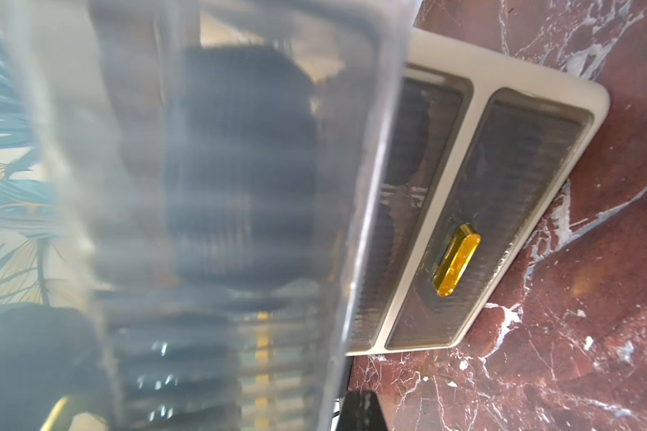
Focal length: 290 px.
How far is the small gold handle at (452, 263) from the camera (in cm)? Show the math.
Physical span ~ 4.7 cm
Opposite edges: (437, 293), (472, 228)
Span in the image = sqrt((472 - 437)**2 + (293 - 228)**2) = 74 px
Depth = focal length * physical span / span in the image = 290 * 4.7 / 74 = 18.4 cm
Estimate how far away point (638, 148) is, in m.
0.146
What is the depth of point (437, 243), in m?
0.183
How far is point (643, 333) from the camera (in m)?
0.141
